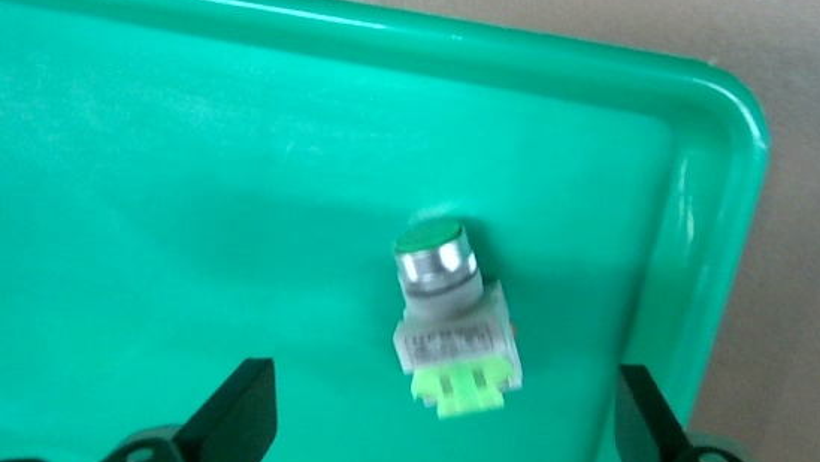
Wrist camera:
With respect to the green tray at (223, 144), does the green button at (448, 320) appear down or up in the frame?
down
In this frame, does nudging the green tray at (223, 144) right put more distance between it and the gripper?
no
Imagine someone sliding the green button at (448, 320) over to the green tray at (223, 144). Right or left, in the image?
left
